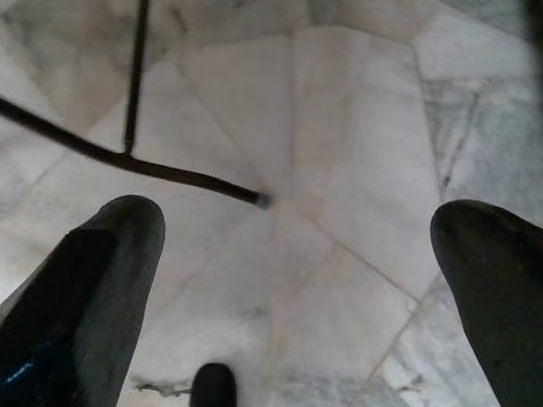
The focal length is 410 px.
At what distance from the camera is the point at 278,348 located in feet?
2.12

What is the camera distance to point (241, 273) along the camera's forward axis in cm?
67.8

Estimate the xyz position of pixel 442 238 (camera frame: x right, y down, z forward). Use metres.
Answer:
(0.041, 0.009, 0.099)

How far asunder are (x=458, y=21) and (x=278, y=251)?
2.033ft

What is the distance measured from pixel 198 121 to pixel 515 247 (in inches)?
29.45

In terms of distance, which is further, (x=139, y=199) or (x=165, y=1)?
(x=165, y=1)

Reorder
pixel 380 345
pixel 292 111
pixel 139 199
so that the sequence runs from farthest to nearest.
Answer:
1. pixel 292 111
2. pixel 380 345
3. pixel 139 199

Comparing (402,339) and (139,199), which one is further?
(402,339)

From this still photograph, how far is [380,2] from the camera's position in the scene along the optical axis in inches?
34.27

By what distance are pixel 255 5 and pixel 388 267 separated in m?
0.60

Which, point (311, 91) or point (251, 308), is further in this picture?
point (311, 91)

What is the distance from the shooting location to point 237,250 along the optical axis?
0.69 meters

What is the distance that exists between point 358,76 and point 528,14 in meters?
0.39

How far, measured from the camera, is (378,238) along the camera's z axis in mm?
701

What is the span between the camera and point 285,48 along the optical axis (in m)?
0.85

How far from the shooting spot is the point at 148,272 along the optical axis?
9.4 centimetres

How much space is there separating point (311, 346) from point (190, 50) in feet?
2.04

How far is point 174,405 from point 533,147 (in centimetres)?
79.0

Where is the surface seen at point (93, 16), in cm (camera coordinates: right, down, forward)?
(-37.5, -39.3, 85.9)

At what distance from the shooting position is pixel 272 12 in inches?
34.24

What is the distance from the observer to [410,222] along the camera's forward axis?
28.01 inches

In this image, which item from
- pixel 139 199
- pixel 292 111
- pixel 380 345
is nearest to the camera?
pixel 139 199

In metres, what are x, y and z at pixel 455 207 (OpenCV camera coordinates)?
(0.043, 0.001, 0.097)
